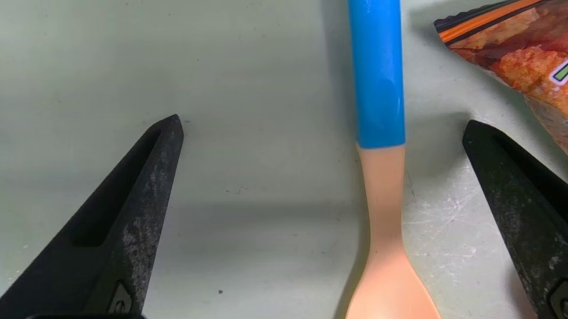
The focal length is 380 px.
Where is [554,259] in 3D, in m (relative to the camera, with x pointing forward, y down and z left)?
(0.077, 0.021, -0.057)

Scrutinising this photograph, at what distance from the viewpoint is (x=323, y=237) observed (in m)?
0.135

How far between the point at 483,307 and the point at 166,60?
14.5cm

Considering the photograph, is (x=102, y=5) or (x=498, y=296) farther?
(x=498, y=296)

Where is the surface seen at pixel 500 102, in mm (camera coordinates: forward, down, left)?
(122, -19, -72)

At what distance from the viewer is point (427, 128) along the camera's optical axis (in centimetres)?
12.5

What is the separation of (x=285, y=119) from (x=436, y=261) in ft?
0.250

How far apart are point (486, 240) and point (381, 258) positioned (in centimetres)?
4.0

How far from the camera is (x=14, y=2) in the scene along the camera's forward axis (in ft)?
0.381

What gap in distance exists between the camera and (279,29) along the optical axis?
0.117m

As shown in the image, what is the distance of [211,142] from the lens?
12.7cm

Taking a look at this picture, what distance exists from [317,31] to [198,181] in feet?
0.211

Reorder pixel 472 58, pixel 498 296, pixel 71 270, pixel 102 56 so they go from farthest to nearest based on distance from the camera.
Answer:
pixel 498 296 → pixel 102 56 → pixel 472 58 → pixel 71 270

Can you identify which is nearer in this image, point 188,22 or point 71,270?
point 71,270

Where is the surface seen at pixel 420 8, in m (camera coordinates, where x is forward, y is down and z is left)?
(0.115, -0.048, -0.043)

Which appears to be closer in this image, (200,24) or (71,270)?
(71,270)

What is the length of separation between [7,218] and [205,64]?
9.0cm

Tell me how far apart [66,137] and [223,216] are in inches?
2.33

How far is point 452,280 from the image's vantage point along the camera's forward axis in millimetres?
139

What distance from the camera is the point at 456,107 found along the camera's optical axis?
123mm

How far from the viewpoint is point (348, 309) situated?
0.138m

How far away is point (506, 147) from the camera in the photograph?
10.2 cm

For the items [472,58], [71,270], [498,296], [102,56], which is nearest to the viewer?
[71,270]
